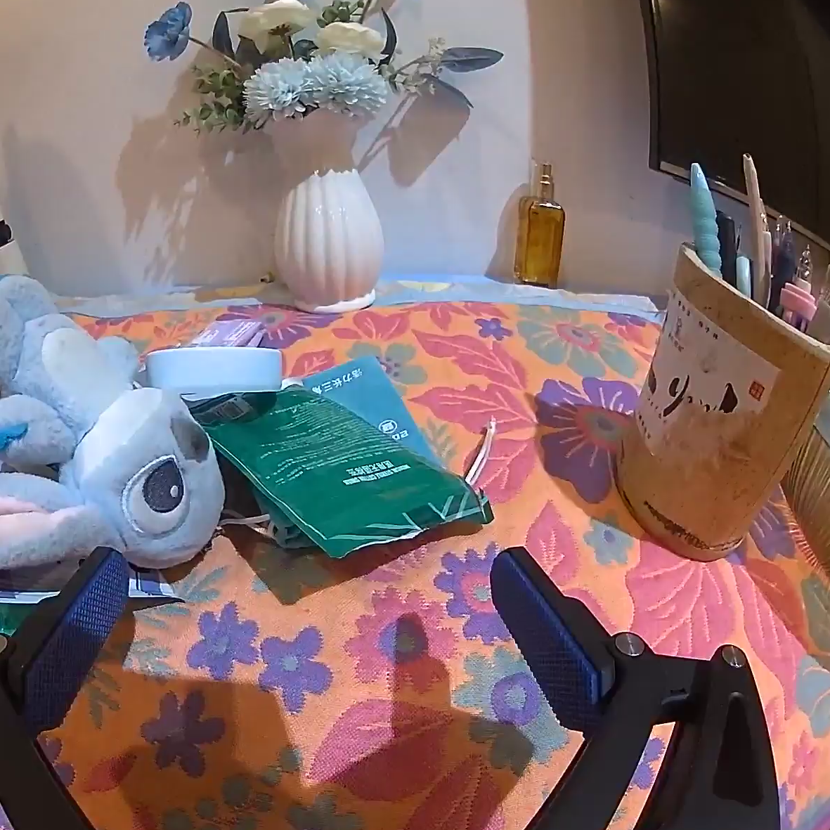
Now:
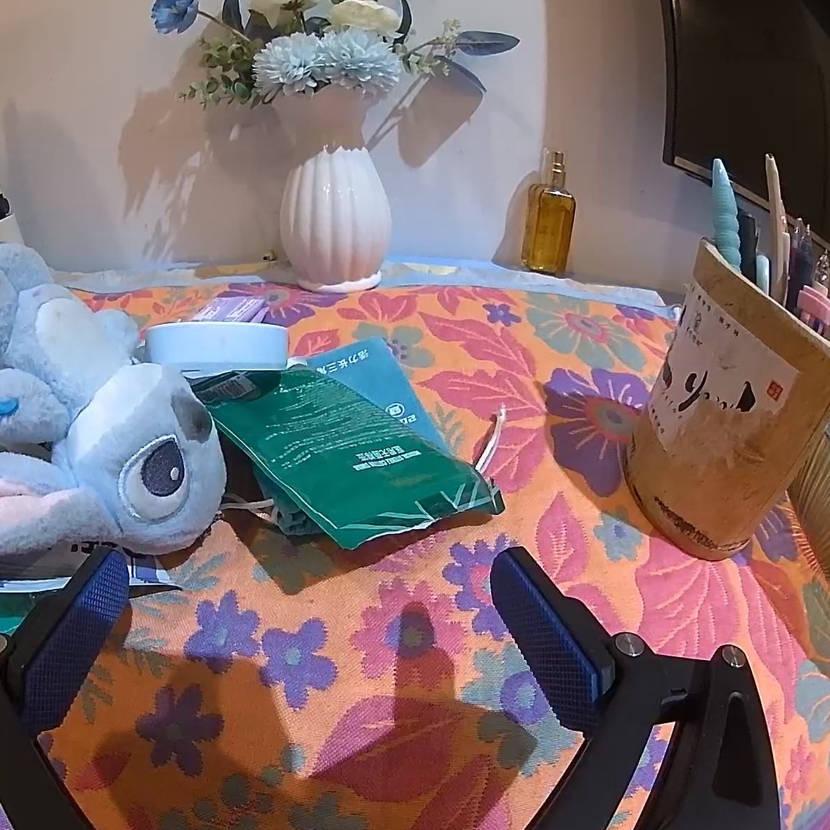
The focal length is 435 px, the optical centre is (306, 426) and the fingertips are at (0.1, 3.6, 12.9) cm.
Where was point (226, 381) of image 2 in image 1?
[224, 403]
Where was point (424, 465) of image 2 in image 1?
[414, 478]
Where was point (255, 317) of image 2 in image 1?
[252, 340]
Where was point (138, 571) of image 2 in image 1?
[142, 584]
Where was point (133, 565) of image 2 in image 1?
[137, 578]
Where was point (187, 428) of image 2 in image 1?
[185, 448]
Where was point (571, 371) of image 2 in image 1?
[562, 381]
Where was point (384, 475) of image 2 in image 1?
[374, 489]
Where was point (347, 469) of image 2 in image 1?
[338, 483]
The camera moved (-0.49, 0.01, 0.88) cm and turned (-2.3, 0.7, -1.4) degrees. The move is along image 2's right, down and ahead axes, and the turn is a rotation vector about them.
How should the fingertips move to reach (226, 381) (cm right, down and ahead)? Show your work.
Same point in image 1: (224, 403)
Lens distortion: small
With the camera's turn undone = (224, 403) rotated by (2.3, -0.7, 1.4) degrees = (219, 383)
Parallax in x = 219 - 226 = -7 px, too small to triangulate
Estimated depth ≈ 20.9 cm
Right of the camera = (x - centre x) * depth / focal length = (226 - 306) * 20.9 / 435 = -3.8 cm
Down from the camera = (y - centre y) * depth / focal length = (381 - 426) * 20.9 / 435 = -2.2 cm
Offset = (right, down, depth) - fingertips = (-3.8, -2.2, 20.9) - (0.1, 3.6, 12.9) = (-3.9, -5.8, 8.0) cm
Would the fingertips close on that exact spot? no
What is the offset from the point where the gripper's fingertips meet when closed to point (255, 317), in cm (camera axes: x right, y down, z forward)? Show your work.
Same point in image 1: (252, 340)
Lens distortion: small
With the camera's turn undone = (252, 340) rotated by (2.3, -0.7, 1.4) degrees = (248, 320)
Parallax in x = 248 - 255 = -7 px, too small to triangulate
Estimated depth ≈ 29.8 cm
Right of the camera ≈ -3.6 cm
Down from the camera ≈ -7.7 cm
Offset = (right, down, depth) - fingertips = (-3.6, -7.7, 29.8) - (0.1, 3.6, 12.9) = (-3.7, -11.3, 16.9) cm
Would the fingertips close on that exact spot? no
